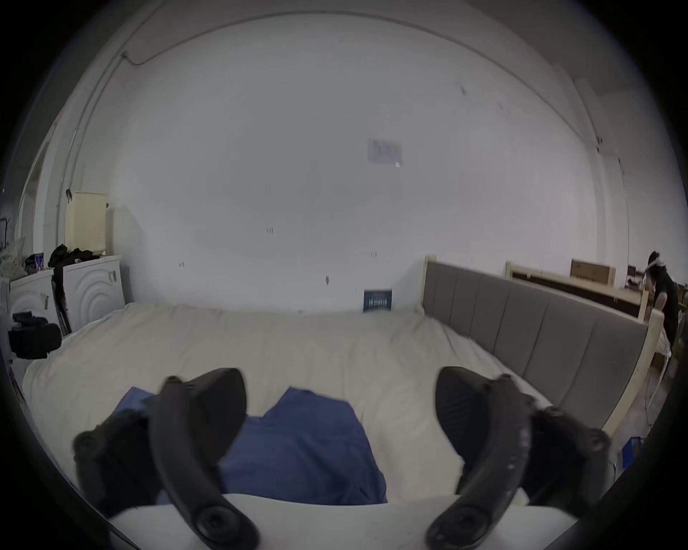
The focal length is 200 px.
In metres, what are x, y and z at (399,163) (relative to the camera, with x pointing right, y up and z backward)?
(0.342, 0.697, -1.118)

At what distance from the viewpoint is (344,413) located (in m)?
0.404

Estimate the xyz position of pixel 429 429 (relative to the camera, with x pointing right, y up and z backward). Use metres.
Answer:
(0.195, -0.351, -0.349)

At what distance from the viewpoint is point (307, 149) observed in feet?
3.436

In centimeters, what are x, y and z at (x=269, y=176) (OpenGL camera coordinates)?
(-43.9, 58.3, -105.3)

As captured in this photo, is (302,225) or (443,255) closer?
(302,225)

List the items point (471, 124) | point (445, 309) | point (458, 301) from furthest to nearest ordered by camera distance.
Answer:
point (471, 124), point (445, 309), point (458, 301)

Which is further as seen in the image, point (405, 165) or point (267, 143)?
point (405, 165)

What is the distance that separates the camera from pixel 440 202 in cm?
118.7

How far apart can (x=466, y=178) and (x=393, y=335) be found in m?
1.199

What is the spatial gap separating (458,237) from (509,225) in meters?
0.578

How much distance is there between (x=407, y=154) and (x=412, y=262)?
2.304ft

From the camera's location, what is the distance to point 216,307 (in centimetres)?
113.9

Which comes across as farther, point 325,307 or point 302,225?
point 325,307

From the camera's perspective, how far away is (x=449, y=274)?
35.23 inches

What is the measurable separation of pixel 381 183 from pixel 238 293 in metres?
1.100

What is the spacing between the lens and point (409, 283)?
1250 millimetres

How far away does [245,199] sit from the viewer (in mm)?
1061

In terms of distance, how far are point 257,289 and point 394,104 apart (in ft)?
5.002

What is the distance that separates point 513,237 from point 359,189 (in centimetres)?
133.9

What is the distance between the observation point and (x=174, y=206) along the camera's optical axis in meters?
0.999

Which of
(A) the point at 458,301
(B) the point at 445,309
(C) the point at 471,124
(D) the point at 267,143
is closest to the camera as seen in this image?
(A) the point at 458,301

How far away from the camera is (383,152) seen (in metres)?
1.097
